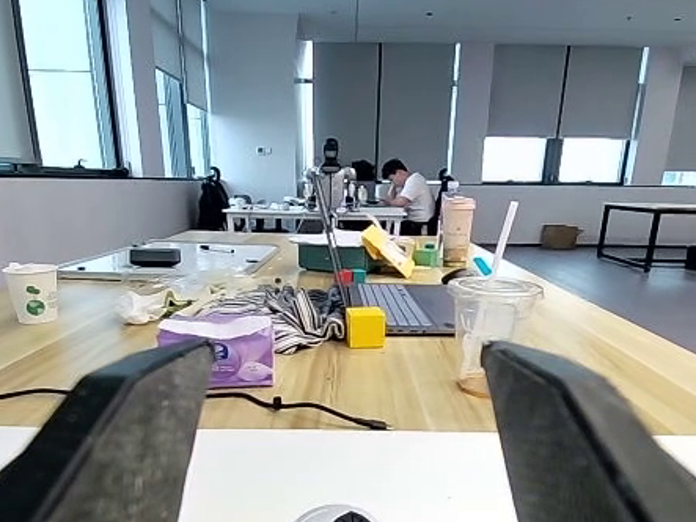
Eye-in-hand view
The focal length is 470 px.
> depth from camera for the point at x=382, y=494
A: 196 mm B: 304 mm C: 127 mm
B
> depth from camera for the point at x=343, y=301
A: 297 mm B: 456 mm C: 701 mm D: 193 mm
C
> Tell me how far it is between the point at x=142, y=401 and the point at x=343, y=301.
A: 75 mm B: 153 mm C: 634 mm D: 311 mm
C
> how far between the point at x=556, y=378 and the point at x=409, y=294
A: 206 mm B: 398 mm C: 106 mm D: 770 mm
D
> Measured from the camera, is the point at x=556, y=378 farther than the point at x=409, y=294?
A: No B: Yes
A
